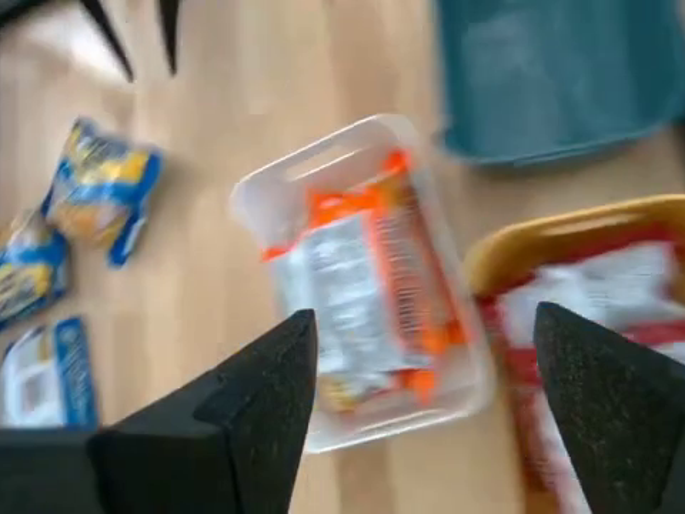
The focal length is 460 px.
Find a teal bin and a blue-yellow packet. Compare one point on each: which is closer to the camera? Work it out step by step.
Teal bin: at (571, 77), depth ≈ 36.1 cm
Blue-yellow packet: at (109, 170), depth ≈ 45.9 cm
Depths: 36.1 < 45.9
Closer: teal bin
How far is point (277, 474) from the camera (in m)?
0.076
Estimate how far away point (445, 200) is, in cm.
38.1
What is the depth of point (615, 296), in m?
0.256
